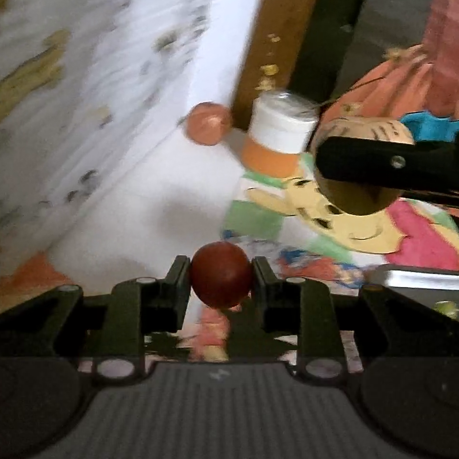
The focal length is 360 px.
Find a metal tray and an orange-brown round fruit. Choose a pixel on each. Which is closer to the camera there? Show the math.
Metal tray: pixel (442, 292), depth ≈ 32.9 cm
Orange-brown round fruit: pixel (208, 124), depth ≈ 49.2 cm
Comparison: 32.9 < 49.2
Answer: metal tray
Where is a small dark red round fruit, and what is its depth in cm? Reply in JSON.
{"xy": [219, 278], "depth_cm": 13.9}
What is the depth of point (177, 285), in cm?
11.8
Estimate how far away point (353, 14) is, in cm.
64.3
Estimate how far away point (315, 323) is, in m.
0.080
